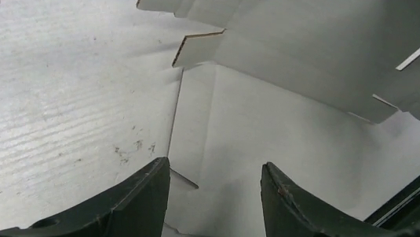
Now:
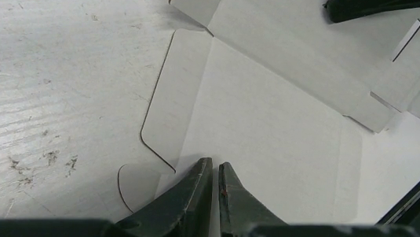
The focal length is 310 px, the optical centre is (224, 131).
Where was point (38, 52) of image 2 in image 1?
[126, 72]
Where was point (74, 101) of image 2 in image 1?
[152, 105]
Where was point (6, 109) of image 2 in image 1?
[110, 114]
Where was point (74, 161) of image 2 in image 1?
[154, 147]
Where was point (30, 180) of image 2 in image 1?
[128, 161]
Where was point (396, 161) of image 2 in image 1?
[417, 140]
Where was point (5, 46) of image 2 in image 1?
[105, 70]
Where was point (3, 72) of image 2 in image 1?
[106, 88]
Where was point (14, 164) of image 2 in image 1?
[118, 150]
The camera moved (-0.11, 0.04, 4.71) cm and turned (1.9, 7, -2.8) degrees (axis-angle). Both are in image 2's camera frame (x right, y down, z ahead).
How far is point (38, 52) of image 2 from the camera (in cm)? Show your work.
Same point in image 1: (126, 72)
Lens distortion: small
Without the rotation = (126, 72) rotated by (-1.9, -7, 2.8) degrees = (86, 74)
Shift in x = 86 - 38 = 48 px
Pixels from centre = 86 - 224 = -138 px
Depth = (focal length × move right - pixels from centre × move ahead) / shift = (310 × (-0.11) - (-138) × 4.71) / 48 = (-34.1 - (-649.98)) / 48 = 615.88 / 48 = 12.8 cm
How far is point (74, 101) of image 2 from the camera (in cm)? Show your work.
Same point in image 1: (152, 105)
Lens distortion: small
Without the rotation = (152, 105) rotated by (-1.9, -7, 2.8) degrees = (112, 110)
Shift in x = 112 - 74 = 38 px
Pixels from centre = 112 - 224 = -112 px
Depth = (focal length × move right - pixels from centre × move ahead) / shift = (310 × (-0.11) - (-112) × 4.71) / 38 = (-34.1 - (-527.52)) / 38 = 493.42 / 38 = 13.0 cm
